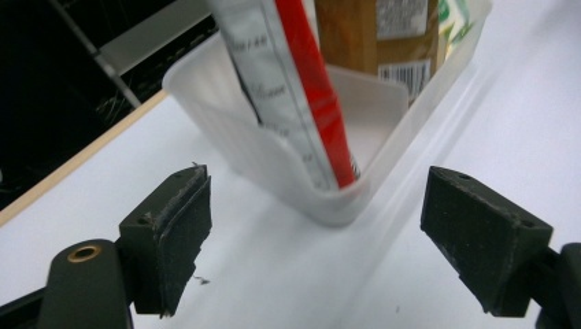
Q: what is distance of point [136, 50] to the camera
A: That's 145.3cm.
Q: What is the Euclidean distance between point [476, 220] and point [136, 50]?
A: About 169.7cm apart.
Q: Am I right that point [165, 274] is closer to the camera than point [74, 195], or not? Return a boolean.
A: true
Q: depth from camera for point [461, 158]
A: It's about 21.0cm away.
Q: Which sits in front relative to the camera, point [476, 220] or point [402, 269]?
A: Point [476, 220] is closer.
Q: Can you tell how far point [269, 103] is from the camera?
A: Somewhere near 12.8cm.
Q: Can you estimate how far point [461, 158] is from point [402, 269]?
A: Estimated: 9.3cm.
